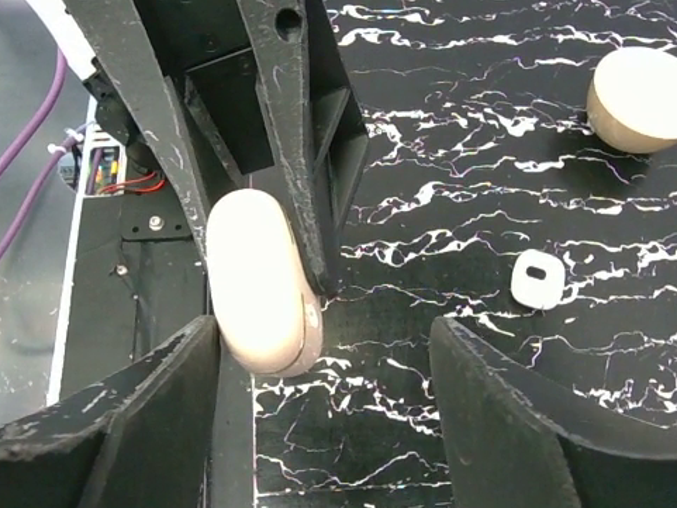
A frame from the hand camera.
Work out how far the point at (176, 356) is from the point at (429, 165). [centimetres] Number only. 49
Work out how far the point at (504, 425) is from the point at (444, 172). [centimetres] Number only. 51
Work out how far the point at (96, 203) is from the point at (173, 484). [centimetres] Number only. 49
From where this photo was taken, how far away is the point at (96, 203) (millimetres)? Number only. 533
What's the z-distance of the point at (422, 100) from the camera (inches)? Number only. 24
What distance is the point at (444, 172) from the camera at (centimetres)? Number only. 57
